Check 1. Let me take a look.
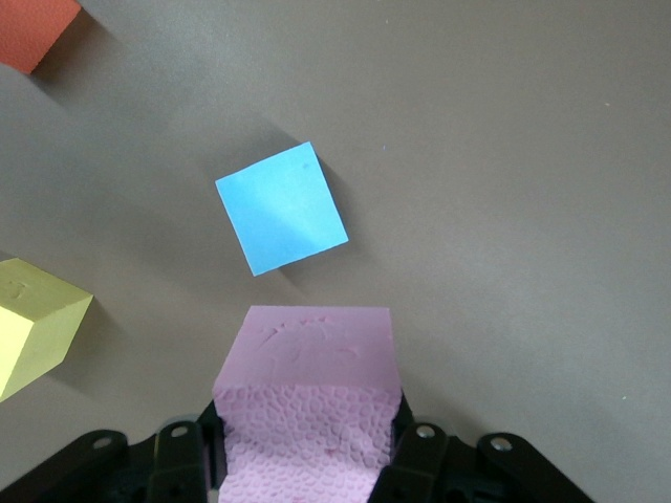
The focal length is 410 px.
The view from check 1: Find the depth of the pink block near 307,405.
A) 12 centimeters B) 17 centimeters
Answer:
A)
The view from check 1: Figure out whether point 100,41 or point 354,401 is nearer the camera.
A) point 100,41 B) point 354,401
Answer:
B)
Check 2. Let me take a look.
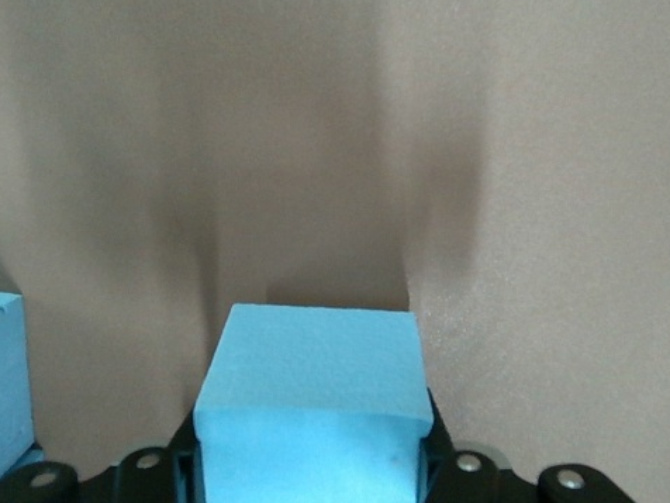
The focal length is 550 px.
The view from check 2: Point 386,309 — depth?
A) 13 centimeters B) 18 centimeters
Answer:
B)
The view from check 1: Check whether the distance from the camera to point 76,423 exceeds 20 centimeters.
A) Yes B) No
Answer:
A)
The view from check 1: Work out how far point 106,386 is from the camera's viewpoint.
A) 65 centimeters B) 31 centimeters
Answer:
B)
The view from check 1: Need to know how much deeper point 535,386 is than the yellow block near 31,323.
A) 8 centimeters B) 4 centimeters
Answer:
A)
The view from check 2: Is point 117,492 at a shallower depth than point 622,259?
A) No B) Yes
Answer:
B)
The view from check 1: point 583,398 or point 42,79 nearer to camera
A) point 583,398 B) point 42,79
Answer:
B)
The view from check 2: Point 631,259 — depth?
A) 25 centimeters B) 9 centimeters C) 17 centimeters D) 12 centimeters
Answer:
C)
